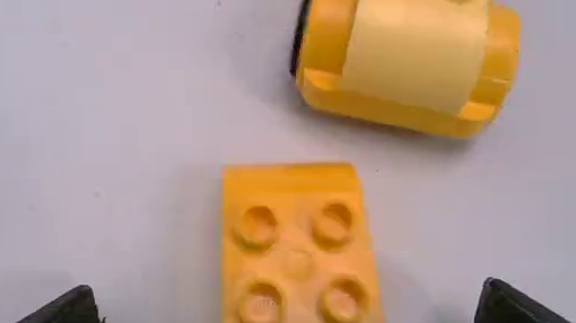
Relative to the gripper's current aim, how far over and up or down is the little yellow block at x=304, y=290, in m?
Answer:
0.003 meters to the right and 0.010 meters up
